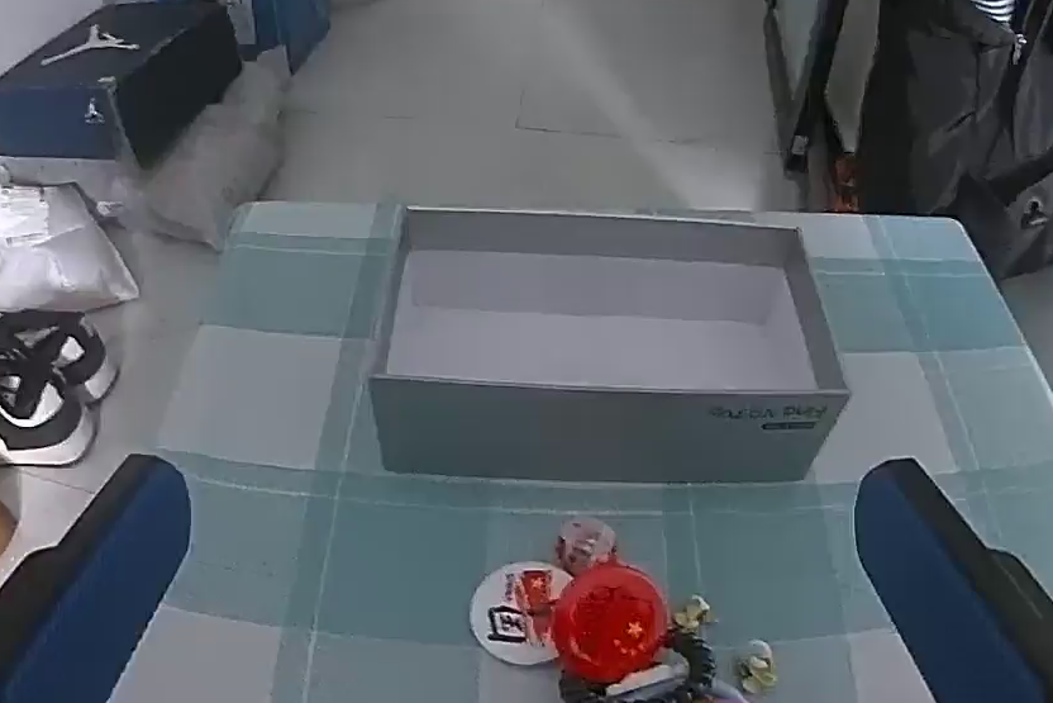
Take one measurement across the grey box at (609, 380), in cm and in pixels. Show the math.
Actual size ≈ 11.6 cm
Endpoints: (605, 481), (616, 217)
Apparent size = sqrt((616 - 605)^2 + (481 - 217)^2) = 264 px
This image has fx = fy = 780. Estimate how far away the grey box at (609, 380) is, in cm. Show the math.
Depth = focal length * actual size / apparent size = 780 * 11.6 / 264 = 34.3 cm
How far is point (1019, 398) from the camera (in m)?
0.340
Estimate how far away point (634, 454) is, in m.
0.298
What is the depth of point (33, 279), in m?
0.884
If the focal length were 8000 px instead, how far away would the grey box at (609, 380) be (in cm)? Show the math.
Depth = focal length * actual size / apparent size = 8000 * 11.6 / 264 = 351.5 cm
